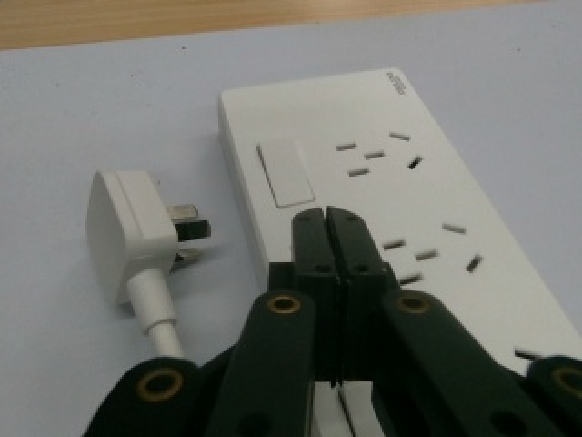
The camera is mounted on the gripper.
Determine the distance from the white plug seen at [137, 233] to pixel [522, 135]. [centimeters]
Estimated: 19.1 cm.

The power strip seen at [371, 195] — depth (centimeters)?
Roughly 14.2 cm.

Pixel [577, 46] to the power strip seen at [371, 195], how far (centimeters)?
I'd say 21.1 cm.

In this picture, how far from the camera is pixel [417, 142] (centimeters)?
Its depth is about 15.8 cm.

Say the depth of pixel [313, 150]. [centimeters]
Roughly 15.2 cm from the viewpoint.

Which is at less depth: the white plug seen at [137, 233] or pixel [491, 130]?
The white plug seen at [137, 233] is closer to the camera.

Which lies at the greater depth: pixel [535, 335] or pixel [522, 135]?
Pixel [522, 135].

